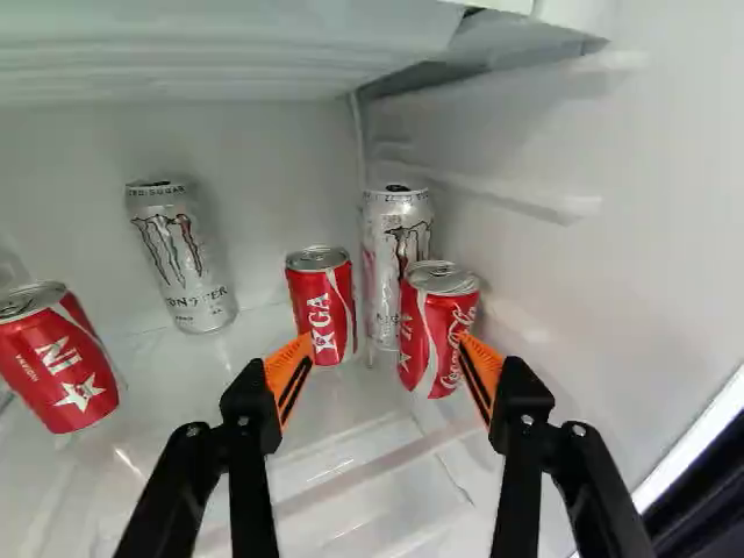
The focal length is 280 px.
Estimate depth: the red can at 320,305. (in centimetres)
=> 23.0 cm
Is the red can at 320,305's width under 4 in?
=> Yes
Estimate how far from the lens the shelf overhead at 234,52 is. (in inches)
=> 4.5 in
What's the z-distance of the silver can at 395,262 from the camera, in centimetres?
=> 22.9 cm
